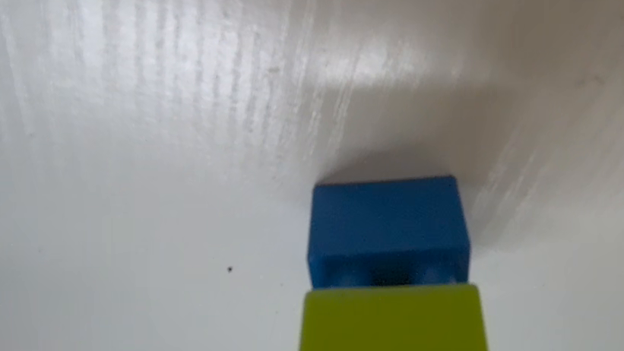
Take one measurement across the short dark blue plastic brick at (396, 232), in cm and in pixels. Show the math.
True size ≈ 3.2 cm
Edge pixels: (309, 238), (466, 228)
Apparent size = √((466 - 309)² + (238 - 228)²) = 157 px
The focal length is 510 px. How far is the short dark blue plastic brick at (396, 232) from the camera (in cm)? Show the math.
Distance = focal length × true size / apparent size = 510 × 3.2 / 157 = 10.4 cm
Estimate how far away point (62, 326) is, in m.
0.130
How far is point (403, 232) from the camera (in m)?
0.103
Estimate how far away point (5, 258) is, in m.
0.115
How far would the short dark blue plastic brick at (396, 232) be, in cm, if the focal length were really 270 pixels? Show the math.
Distance = focal length × true size / apparent size = 270 × 3.2 / 157 = 5.5 cm
